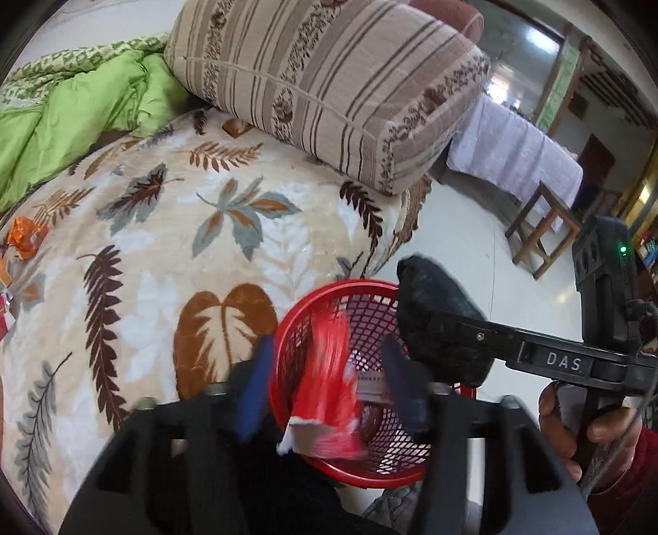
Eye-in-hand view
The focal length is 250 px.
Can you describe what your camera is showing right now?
A red plastic basket stands beside a bed with a leaf-patterned cover, a striped cushion and a bright green cloth, while a hand holds a black device at the right and a tiled room with a stool and a cloth-covered table lies beyond.

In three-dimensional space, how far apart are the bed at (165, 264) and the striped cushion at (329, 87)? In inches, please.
13.9

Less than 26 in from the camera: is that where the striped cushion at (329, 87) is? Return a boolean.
True

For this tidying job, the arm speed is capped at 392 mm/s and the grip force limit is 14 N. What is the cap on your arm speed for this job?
392 mm/s

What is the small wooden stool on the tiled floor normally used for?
Sitting on

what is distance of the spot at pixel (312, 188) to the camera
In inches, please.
14.9

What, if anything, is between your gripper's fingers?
A blurry red and white packet is between the fingers, over the basket.

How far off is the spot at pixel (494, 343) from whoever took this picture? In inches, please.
4.8

